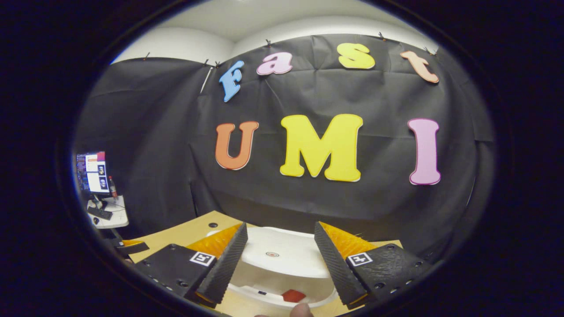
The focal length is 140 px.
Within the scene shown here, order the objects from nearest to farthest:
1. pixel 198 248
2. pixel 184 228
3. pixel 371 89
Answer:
1. pixel 198 248
2. pixel 371 89
3. pixel 184 228

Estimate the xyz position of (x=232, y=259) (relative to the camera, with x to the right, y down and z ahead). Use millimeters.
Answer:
(-40, 87, 82)

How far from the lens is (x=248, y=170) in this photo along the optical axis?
72.0cm

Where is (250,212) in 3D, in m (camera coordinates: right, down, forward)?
(-0.185, 0.310, 0.727)

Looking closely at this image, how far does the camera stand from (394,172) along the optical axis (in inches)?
16.50

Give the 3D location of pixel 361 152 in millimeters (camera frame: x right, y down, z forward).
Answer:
(303, -47, 487)

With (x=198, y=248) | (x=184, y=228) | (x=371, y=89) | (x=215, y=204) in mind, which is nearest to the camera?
(x=198, y=248)

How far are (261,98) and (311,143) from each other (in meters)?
0.395

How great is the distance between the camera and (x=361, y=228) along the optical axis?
0.486 meters

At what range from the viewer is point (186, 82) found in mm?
773

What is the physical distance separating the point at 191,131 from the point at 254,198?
0.785 m

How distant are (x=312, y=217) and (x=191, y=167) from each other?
940mm

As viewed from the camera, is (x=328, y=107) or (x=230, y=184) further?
(x=230, y=184)

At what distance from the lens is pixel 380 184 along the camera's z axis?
449mm

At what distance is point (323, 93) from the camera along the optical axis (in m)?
0.538

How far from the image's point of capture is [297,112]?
59.8 cm

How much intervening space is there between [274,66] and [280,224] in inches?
39.59

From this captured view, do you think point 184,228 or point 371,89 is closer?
point 371,89

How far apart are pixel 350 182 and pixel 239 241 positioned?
1.662 ft

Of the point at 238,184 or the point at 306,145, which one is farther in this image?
the point at 238,184

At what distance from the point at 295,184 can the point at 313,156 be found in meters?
0.159

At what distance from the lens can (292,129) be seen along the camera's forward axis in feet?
1.999

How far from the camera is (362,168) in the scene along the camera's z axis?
48.7 centimetres
